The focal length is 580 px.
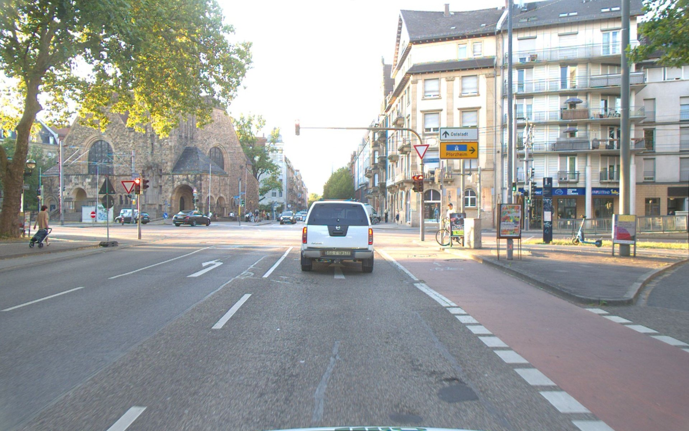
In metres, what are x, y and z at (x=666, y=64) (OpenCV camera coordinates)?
(7.47, -3.31, 13.67)

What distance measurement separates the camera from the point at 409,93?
64434 millimetres

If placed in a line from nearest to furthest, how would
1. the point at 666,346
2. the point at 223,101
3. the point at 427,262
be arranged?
the point at 666,346, the point at 427,262, the point at 223,101

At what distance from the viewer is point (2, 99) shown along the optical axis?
118ft

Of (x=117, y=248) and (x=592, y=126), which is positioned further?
(x=592, y=126)

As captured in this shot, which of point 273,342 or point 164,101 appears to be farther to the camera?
point 164,101

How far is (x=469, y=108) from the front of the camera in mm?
58509

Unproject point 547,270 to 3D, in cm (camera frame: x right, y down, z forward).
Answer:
(461, 131, 1352)

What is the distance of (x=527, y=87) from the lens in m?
56.7

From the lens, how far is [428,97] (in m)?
60.4

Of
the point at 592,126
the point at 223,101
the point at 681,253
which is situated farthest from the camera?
the point at 592,126

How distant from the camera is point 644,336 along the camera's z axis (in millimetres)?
7302

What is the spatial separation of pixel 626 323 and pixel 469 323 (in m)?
2.21

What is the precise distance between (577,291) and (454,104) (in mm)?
50533

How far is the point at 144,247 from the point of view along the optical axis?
83.4 feet

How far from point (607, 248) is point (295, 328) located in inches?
669

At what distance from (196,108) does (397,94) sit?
42.1 meters

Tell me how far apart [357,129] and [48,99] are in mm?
20140

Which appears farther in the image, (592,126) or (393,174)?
(393,174)

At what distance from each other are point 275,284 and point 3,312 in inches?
193

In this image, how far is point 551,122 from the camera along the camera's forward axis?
55.3 metres

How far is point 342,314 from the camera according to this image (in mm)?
8492

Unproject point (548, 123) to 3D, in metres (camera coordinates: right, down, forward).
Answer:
(18.90, -8.04, 55.14)
